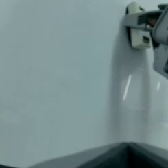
So which is further, the point at (164, 75) or the whiteboard located at (44, 54)?
=> The whiteboard located at (44, 54)
What's the camera's distance to the point at (49, 110)? No need to be exact.
=> 21 cm
What's the distance to the point at (62, 37) from the camera position? No need to be exact.
=> 21 cm
distance from camera to the point at (80, 138)? No need to be exact.
=> 22 cm
